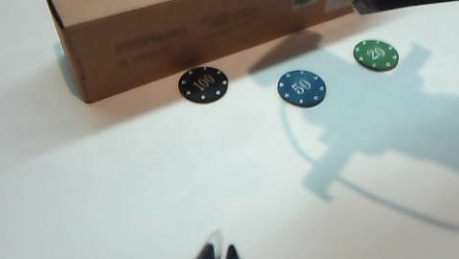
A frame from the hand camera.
- Exceeds 2 centimeters in width: the chip near column 301, row 87?
- yes
- What distance separates the chip near column 301, row 87 from the box near column 141, row 21, in centimetres? Reply in plain English.
- Close to 13.0 centimeters.
